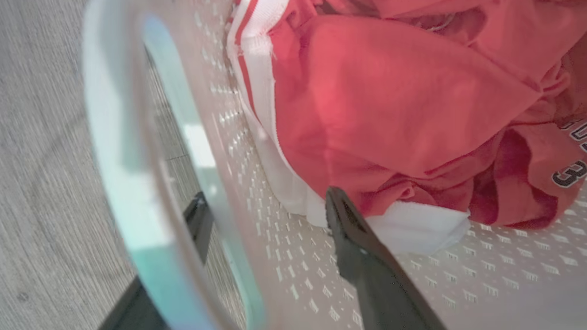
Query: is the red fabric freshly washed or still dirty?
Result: Can't tell from the photo whether it's been washed.
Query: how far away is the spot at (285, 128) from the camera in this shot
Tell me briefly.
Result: Roughly 5.5 in.
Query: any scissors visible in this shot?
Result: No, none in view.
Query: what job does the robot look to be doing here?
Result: Looks like it's handling laundry, either picking clothes out of a basket or putting them in.
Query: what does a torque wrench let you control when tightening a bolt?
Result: How much torque is applied.
